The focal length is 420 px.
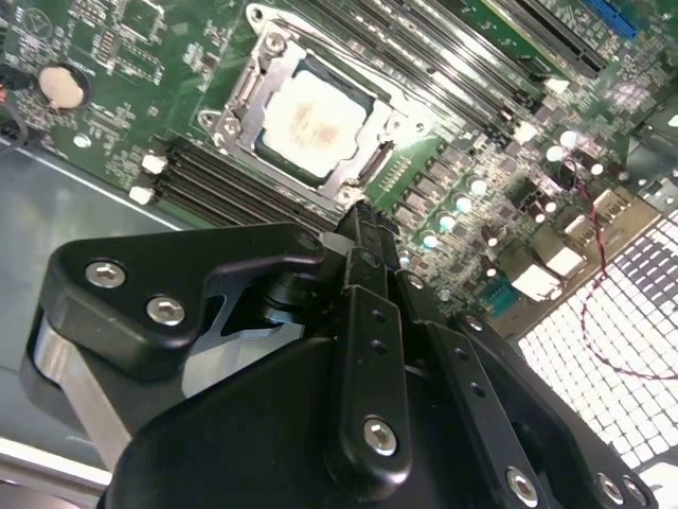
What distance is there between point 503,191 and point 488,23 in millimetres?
87

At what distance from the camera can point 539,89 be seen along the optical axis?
19.8 cm

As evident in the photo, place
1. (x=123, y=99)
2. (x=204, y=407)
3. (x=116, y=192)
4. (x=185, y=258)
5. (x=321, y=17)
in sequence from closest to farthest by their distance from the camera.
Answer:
(x=204, y=407)
(x=185, y=258)
(x=321, y=17)
(x=123, y=99)
(x=116, y=192)

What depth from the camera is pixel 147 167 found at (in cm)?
21.0

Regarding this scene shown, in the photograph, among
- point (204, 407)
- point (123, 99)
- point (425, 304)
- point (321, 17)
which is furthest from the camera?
point (123, 99)

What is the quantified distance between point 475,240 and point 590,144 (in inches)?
3.07

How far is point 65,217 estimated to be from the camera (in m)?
0.203

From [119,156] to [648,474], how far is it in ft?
0.909

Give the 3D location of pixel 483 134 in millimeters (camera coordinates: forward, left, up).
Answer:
(217, -76, 61)

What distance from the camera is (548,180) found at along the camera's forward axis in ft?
0.757

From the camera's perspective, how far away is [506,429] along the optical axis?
0.247ft

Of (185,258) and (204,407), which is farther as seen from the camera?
(185,258)

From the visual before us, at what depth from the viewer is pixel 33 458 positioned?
120mm

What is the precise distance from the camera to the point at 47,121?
216 millimetres

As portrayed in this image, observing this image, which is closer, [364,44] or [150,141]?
[364,44]

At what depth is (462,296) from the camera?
0.275 m

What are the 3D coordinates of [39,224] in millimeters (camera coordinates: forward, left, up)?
(192, 137, 13)

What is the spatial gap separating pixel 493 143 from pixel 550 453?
0.170 m

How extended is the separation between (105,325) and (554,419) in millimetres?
91

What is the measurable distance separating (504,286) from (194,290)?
0.228 meters

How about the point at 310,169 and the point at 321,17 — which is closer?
the point at 321,17

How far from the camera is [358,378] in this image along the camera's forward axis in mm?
71

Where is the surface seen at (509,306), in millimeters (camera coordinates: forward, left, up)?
(263, -108, -34)
